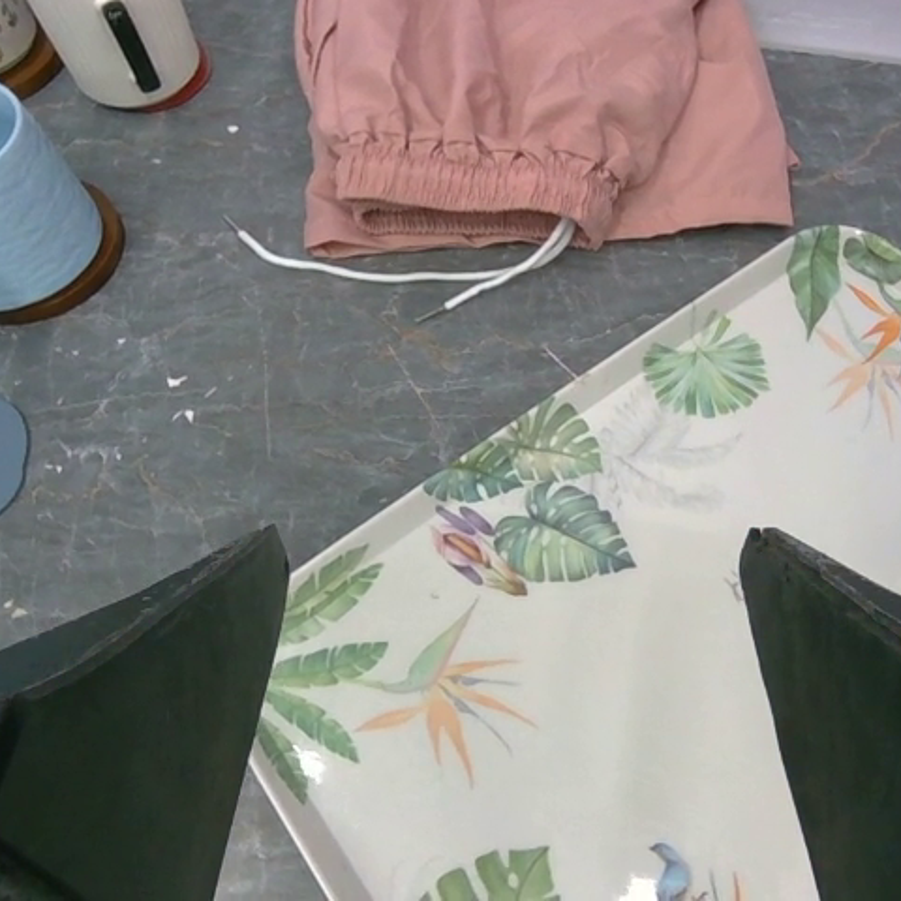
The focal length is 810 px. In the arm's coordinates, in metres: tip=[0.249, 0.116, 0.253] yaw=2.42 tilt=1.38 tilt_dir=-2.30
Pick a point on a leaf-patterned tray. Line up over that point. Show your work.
Leaf-patterned tray: pixel (515, 751)
Spot straight below the gripper: (517, 744)
Offset right in the picture ≈ -0.002 m
Offset up in the picture ≈ -0.003 m
Picture right, in the arm's axes = (cos(yaw), sin(yaw)) = (cos(2.42), sin(2.42)) = (-0.751, 0.661)
Picture up, in the arm's axes = (-sin(yaw), cos(yaw)) = (-0.661, -0.751)
Move = offset right · picture right + offset up · picture up = -0.002 · (-0.751, 0.661) + (-0.003) · (-0.661, -0.751) = (0.003, 0.001) m
Goal = tip + move = (0.249, 0.116) + (0.003, 0.001) = (0.252, 0.117) m
Distance to move = √(0.003² + 0.001²) = 0.003 m
Lined up before moving (within 0.02 m)? 0.003 < 0.02, so yes
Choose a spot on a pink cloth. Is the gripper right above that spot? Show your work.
Pink cloth: pixel (515, 113)
Spot straight below the gripper: (517, 744)
Offset right in the picture ≈ 0.000 m
Offset up in the picture ≈ 0.342 m
Picture right, in the arm's axes = (cos(yaw), sin(yaw)) = (cos(2.42), sin(2.42)) = (-0.751, 0.661)
Picture up, in the arm's axes = (-sin(yaw), cos(yaw)) = (-0.661, -0.751)
Move = offset right · picture right + offset up · picture up = 0.000 · (-0.751, 0.661) + 0.342 · (-0.661, -0.751) = (-0.226, -0.257) m
Goal = tip + move = (0.249, 0.116) + (-0.226, -0.257) = (0.023, -0.141) m
Distance to move = √((-0.226)² + (-0.257)²) = 0.342 m
Lined up (within 0.02 m)? 0.342 ≥ 0.02, so no
